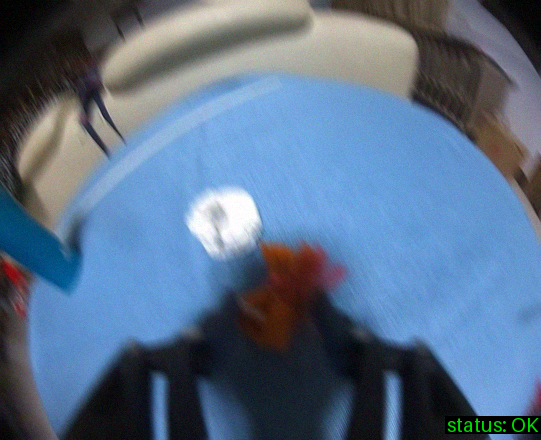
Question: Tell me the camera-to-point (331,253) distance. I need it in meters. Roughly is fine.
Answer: 0.15

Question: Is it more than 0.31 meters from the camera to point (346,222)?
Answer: no

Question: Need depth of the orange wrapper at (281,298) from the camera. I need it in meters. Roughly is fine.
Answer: 0.12

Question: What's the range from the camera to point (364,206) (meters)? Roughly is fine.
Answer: 0.17

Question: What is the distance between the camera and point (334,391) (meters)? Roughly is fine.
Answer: 0.10

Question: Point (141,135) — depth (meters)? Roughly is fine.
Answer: 0.33

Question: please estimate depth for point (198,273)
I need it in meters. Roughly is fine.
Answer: 0.16

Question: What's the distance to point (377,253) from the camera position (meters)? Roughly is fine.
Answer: 0.15

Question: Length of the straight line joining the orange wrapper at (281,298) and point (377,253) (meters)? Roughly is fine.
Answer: 0.08

